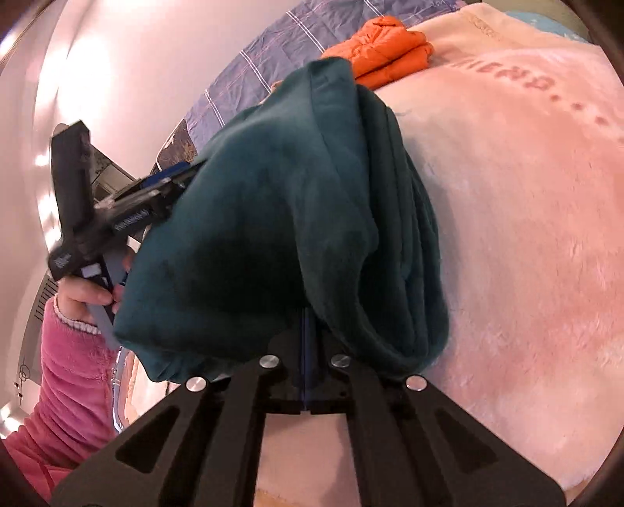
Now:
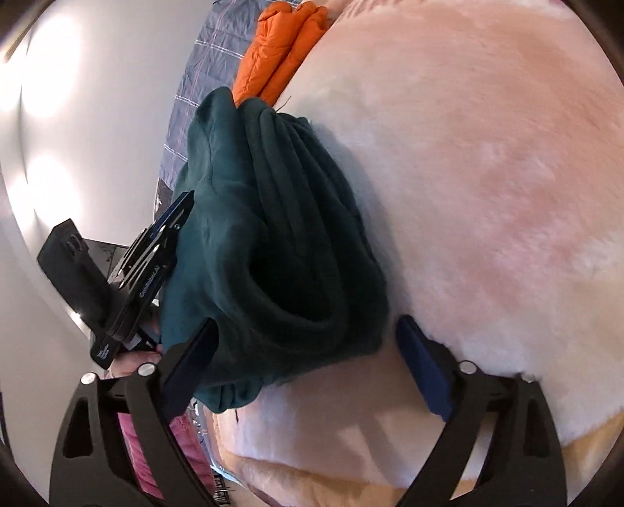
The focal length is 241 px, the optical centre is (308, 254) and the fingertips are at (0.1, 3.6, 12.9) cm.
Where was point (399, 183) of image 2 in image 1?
[484, 238]
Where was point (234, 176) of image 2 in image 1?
[356, 149]
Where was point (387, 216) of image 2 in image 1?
[461, 261]
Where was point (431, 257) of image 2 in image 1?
[493, 314]
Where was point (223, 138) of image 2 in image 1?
[345, 103]
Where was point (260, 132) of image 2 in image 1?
[388, 125]
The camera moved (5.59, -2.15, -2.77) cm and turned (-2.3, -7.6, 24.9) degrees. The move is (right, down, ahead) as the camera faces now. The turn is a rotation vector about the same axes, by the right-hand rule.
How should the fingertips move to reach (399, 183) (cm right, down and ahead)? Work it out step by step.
Same point in image 1: (484, 238)
Lens distortion: too large to triangulate
Estimated depth: about 13.2 cm
Right of the camera: about 5.4 cm
Down from the camera: about -4.2 cm
Offset = (right, down, depth) - fingertips = (5.4, -4.2, 13.2) - (0.1, 3.6, 12.9) = (5.3, -7.8, 0.3) cm
If I closed now, would that point be between the fingertips? no
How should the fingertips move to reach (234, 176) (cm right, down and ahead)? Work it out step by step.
Same point in image 1: (356, 149)
Lens distortion: small
Without the rotation = (356, 149) rotated by (2.3, 7.6, -24.9) degrees = (337, 117)
Shift in x = 337 - 234 = 103 px
Pixels from centre = 337 - 308 = 29 px
Depth = (focal length * move right - pixels from centre * move ahead) / shift = (241 * 5.59 - 29 * (-2.77)) / 103 = (1347.19 - (-80.33)) / 103 = 1427.52 / 103 = 13.9 cm
Right of the camera: about -4.6 cm
Down from the camera: about -4.8 cm
Offset = (right, down, depth) - fingertips = (-4.6, -4.8, 13.9) - (0.1, 3.6, 12.9) = (-4.7, -8.4, 1.0) cm
If I closed now, would that point be between the fingertips? no
